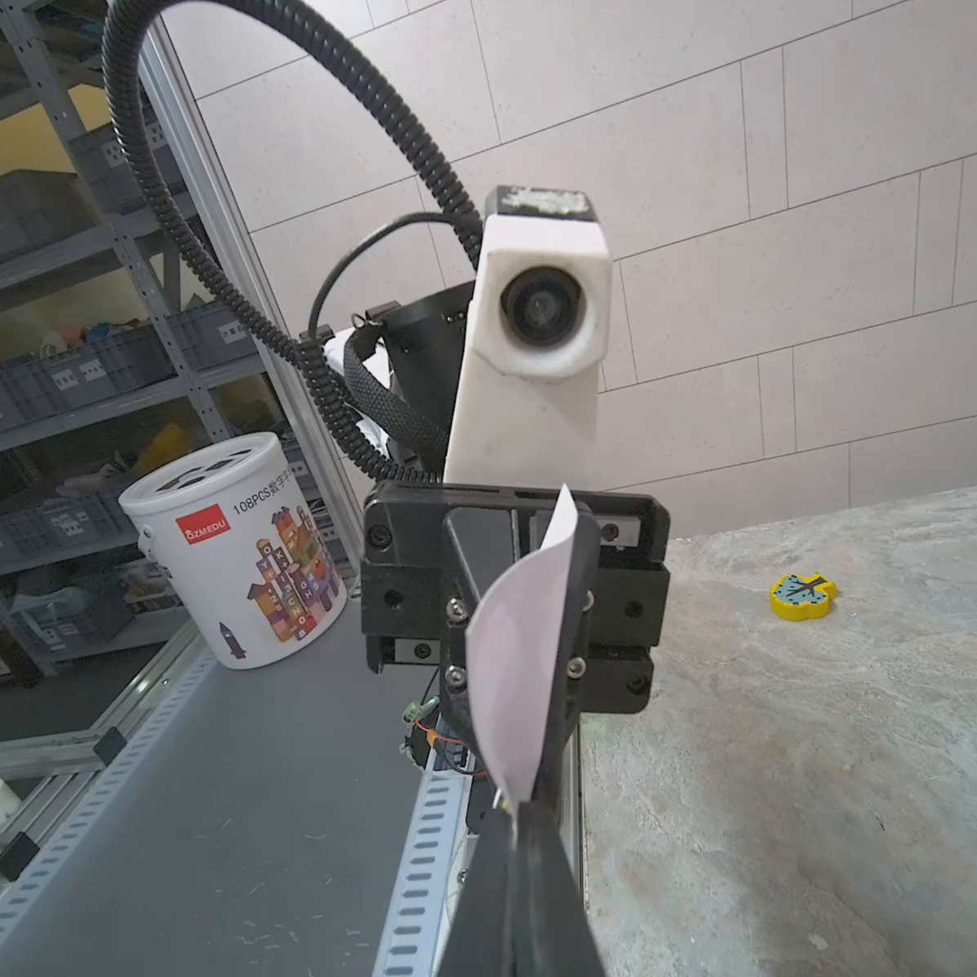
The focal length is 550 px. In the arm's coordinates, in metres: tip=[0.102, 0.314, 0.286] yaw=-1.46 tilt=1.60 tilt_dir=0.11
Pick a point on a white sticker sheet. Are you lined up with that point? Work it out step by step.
White sticker sheet: at (519, 661)
Going straight down, the gripper lands: below the picture
Offset right in the picture ≈ 0.006 m
Offset up in the picture ≈ 0.011 m
Picture right, in the arm's axes = (cos(yaw), sin(yaw)) = (cos(-1.46), sin(-1.46)) = (0.111, -0.994)
Picture up, in the arm's axes = (-sin(yaw), cos(yaw)) = (0.994, 0.111)
Move = offset right × picture right + offset up × picture up = 0.006 × (0.111, -0.994) + 0.011 × (0.994, 0.111) = (0.012, -0.005) m
New position = tip + move = (0.102, 0.314) + (0.012, -0.005) = (0.114, 0.309) m
Distance to move = √(0.012² + (-0.005)²) = 0.013 m
Lined up (within 0.02 m)? 0.013 < 0.02, so yes
